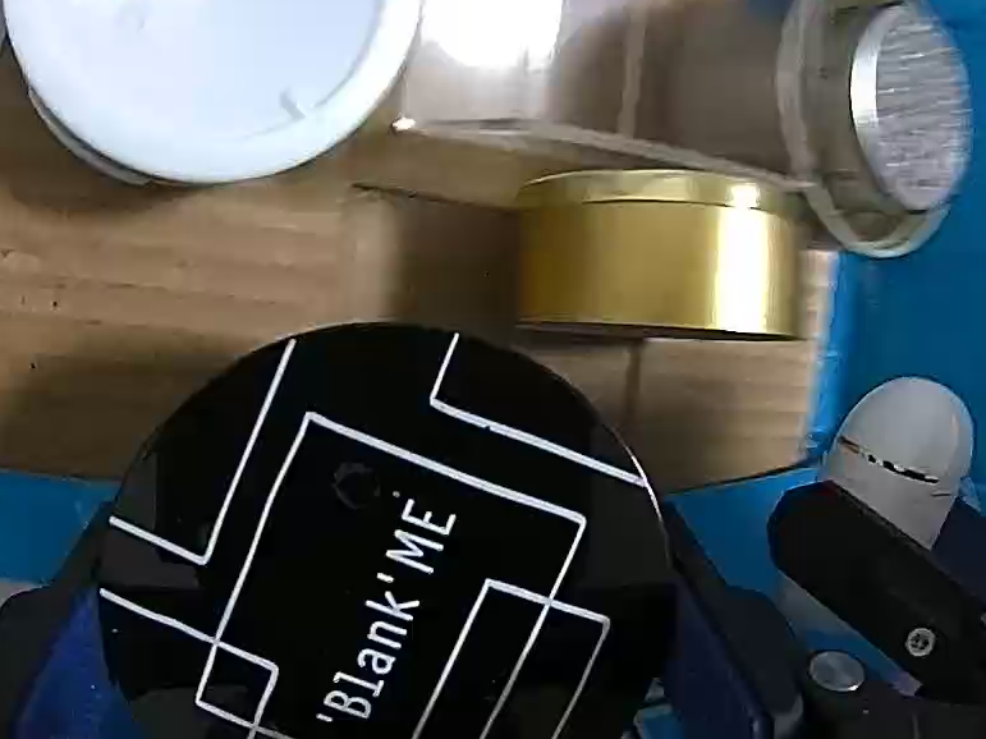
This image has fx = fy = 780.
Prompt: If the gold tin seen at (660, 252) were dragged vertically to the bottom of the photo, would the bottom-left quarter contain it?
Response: no

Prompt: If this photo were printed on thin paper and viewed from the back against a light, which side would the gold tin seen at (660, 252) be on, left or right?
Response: left

